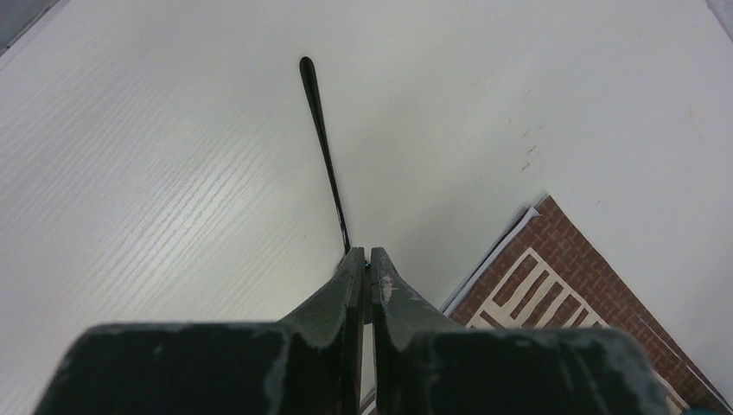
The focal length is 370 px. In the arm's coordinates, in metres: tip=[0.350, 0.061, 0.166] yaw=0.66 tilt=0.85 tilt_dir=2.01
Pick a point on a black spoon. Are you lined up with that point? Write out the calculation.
Black spoon: pixel (306, 64)
Going straight down, the gripper lands at: (323, 221)
Offset right in the picture ≈ -0.012 m
Offset up in the picture ≈ 0.121 m
Picture right, in the arm's axes = (cos(yaw), sin(yaw)) = (cos(0.66), sin(0.66)) = (0.790, 0.613)
Picture up, in the arm's axes = (-sin(yaw), cos(yaw)) = (-0.613, 0.790)
Move = offset right · picture right + offset up · picture up = -0.012 · (0.790, 0.613) + 0.121 · (-0.613, 0.790) = (-0.084, 0.088) m
New position = tip + move = (0.350, 0.061) + (-0.084, 0.088) = (0.266, 0.149) m
Distance to move = √((-0.084)² + 0.088²) = 0.122 m
Lined up (within 0.02 m)? 0.122 ≥ 0.02, so no
